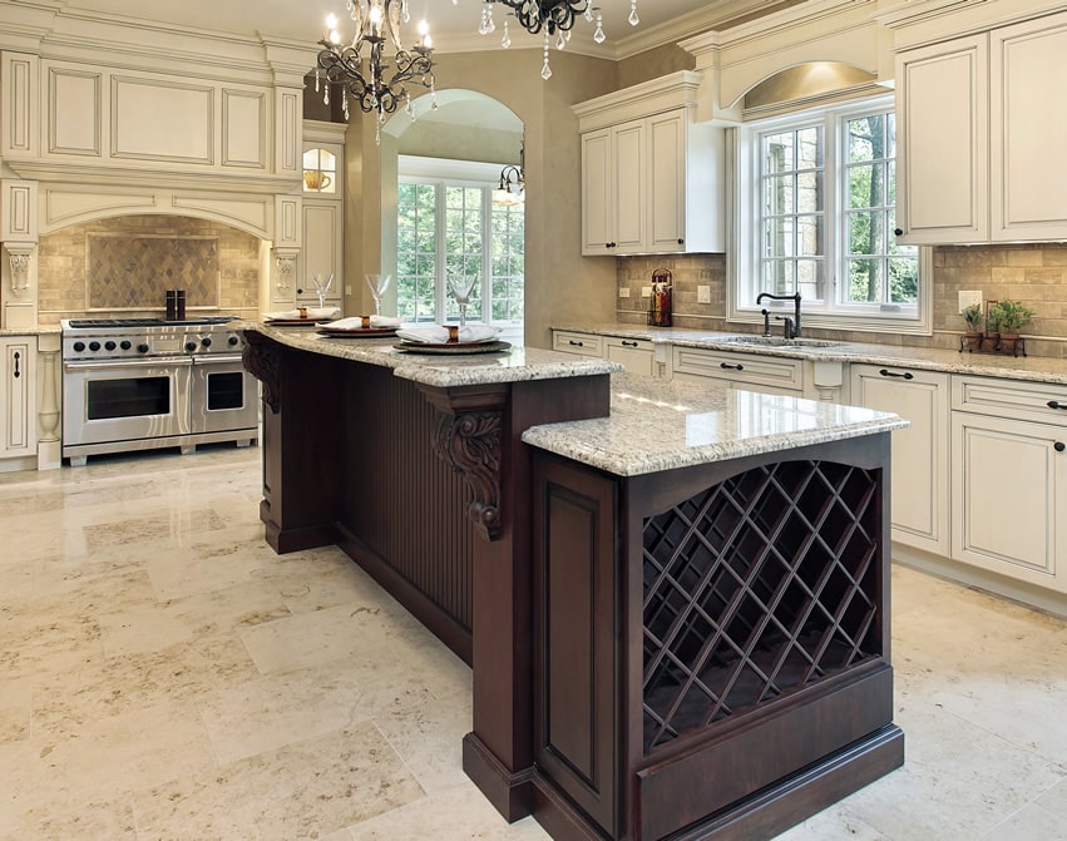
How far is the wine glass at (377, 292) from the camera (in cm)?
342.4
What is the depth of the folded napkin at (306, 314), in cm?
392.0
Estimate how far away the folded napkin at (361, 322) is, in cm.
333.8
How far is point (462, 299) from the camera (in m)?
2.643
